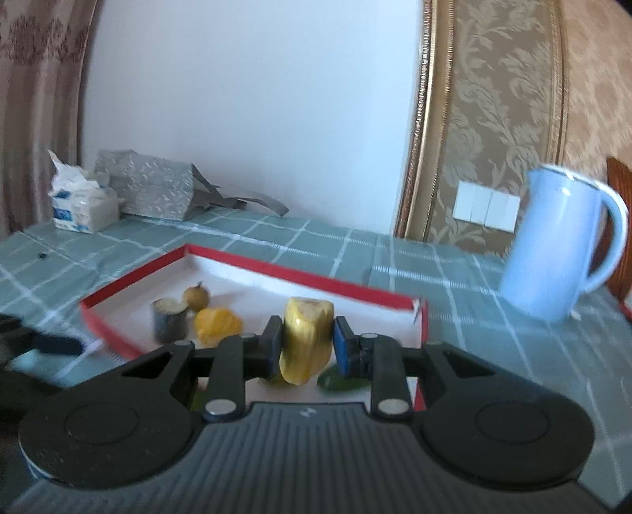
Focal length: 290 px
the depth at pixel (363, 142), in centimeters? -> 70.7cm
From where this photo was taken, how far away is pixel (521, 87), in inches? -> 18.8in
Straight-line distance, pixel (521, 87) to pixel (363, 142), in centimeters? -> 44.3cm
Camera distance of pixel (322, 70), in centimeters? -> 66.2cm
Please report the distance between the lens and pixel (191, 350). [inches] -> 3.3in
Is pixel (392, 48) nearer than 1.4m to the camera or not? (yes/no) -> yes
